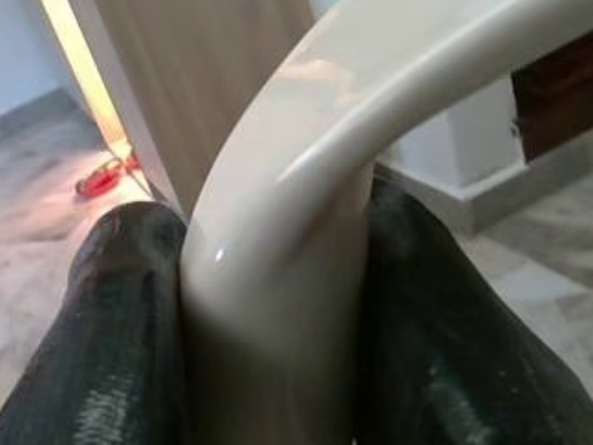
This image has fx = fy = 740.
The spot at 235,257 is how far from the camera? Roughly 6.8 centimeters.
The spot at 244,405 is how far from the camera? Roughly 7.6 centimeters.
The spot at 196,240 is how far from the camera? Roughly 7.3 centimeters.
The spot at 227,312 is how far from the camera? Roughly 7.1 centimeters.
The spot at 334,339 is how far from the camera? Roughly 7.4 centimeters.
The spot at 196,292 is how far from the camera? Roughly 7.2 centimeters.
